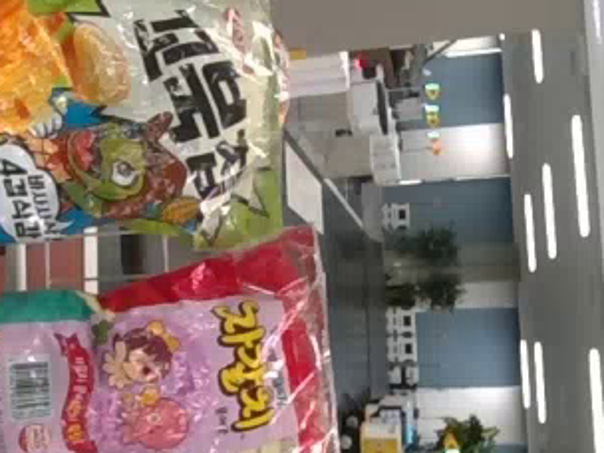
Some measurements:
| depth reading for the point at (167, 334) (millimetres) | 380 |
| sensor-to-point at (120, 48) distance (millimetres) | 408 |
| estimated 3D distance, the point at (120, 48) to the point at (6, 344) (millimetres) | 162 |
| lens-to-point at (150, 356) distance (millimetres) | 374 |
| viewer distance to the point at (183, 273) (millimetres) | 415 |
